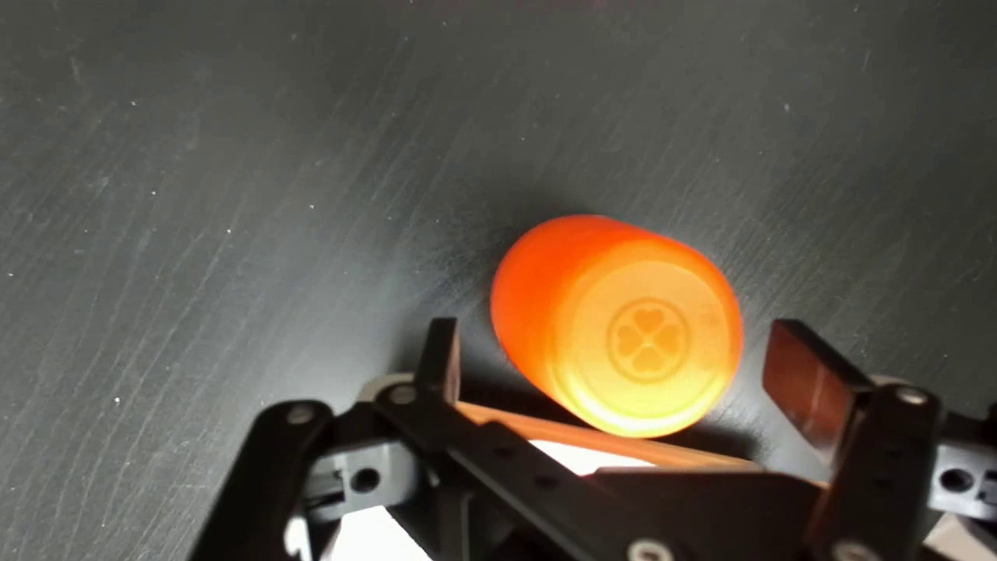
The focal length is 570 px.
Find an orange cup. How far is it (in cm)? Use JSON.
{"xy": [618, 318], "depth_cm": 15.9}
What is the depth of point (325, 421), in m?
0.11
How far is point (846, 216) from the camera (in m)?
0.27
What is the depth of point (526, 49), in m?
0.25
